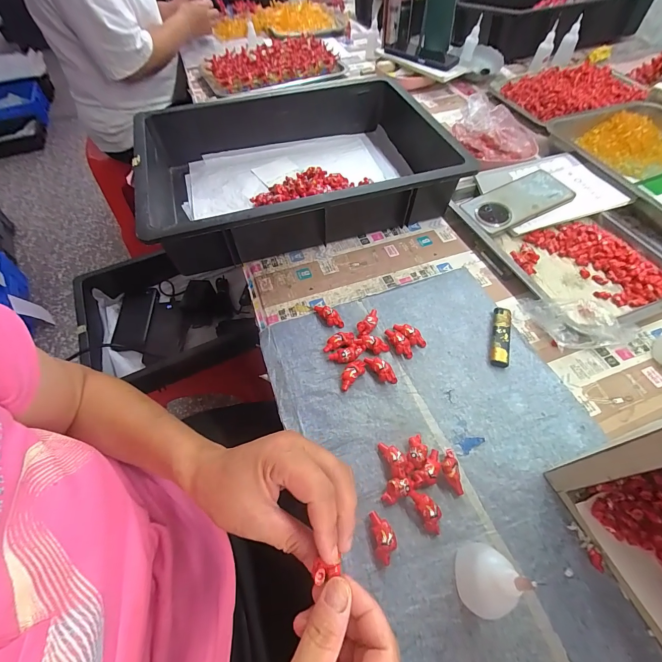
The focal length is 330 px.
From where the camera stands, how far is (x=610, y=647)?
0.832ft

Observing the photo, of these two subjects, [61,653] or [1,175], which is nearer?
[61,653]

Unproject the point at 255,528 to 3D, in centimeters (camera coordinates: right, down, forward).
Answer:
(-5.2, 13.5, 22.7)

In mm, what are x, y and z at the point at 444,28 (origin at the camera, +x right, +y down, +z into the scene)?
(255, -680, 738)

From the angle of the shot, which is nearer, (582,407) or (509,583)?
(509,583)

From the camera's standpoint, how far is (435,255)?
0.475 m

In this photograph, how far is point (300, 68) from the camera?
82.2 cm

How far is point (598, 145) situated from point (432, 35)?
1.496ft

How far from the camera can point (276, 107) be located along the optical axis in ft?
1.893

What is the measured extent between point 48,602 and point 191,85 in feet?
3.565

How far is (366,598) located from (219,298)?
0.636m

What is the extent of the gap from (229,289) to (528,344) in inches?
24.62

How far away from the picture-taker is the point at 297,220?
41.8 cm

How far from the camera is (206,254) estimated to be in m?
0.421

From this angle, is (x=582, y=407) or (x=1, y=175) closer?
(x=582, y=407)

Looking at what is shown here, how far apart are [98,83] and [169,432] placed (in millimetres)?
1194

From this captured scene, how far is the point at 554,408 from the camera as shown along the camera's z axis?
352 millimetres

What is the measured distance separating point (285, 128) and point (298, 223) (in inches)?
11.28

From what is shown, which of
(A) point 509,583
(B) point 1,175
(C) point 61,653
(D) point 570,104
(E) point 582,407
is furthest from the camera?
(B) point 1,175

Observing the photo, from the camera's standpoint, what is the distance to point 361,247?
48.8 cm

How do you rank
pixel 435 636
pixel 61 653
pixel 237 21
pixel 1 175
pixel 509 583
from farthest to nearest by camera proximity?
pixel 1 175 > pixel 237 21 > pixel 435 636 > pixel 509 583 > pixel 61 653

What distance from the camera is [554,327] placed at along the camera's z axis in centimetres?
38.2

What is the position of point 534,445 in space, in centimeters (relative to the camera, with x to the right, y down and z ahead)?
(20.1, 11.4, 33.2)
